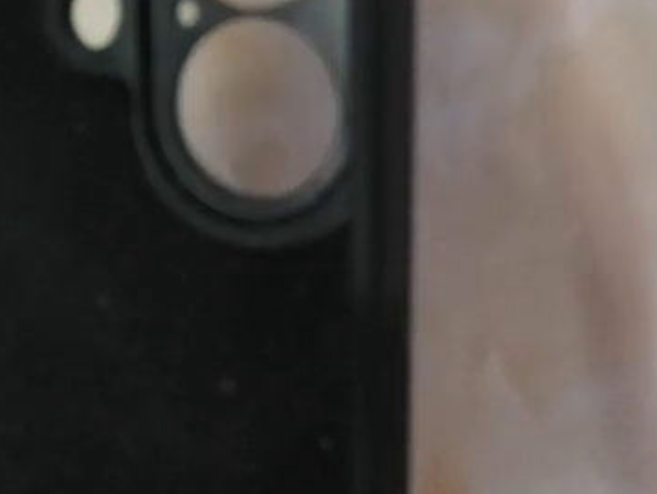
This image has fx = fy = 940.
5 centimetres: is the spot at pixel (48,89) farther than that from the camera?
yes

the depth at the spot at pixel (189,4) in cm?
around 8.0 centimetres

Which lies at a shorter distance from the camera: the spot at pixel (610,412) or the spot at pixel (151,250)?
the spot at pixel (151,250)

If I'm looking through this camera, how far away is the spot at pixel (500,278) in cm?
around 15.9 centimetres

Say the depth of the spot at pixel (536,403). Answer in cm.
around 15.7 centimetres

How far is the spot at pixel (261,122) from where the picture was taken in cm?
around 16.5 centimetres

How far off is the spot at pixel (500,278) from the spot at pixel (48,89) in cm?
around 9.5 centimetres

